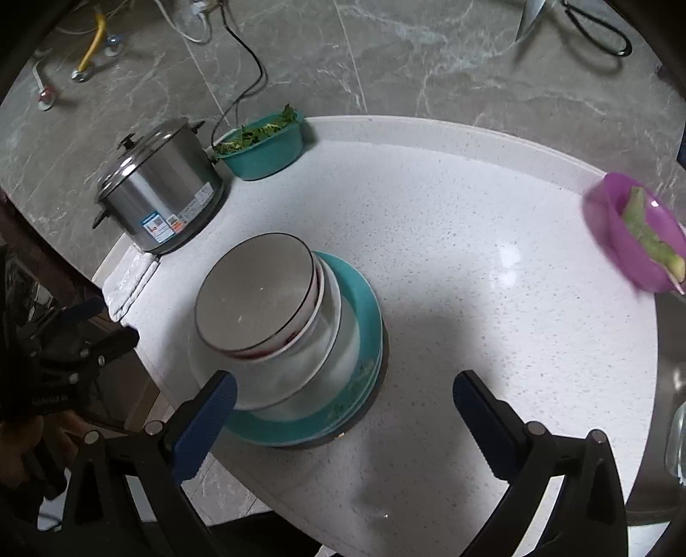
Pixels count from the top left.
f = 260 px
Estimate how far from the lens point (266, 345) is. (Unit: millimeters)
That's 170 millimeters.
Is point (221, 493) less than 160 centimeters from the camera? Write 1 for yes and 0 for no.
1
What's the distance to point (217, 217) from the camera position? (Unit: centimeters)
44 centimeters from the camera.
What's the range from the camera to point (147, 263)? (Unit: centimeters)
41 centimeters or so.
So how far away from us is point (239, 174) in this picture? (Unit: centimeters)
Maybe 47 centimeters.
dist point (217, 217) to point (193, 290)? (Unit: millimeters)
My estimate is 166 millimeters.
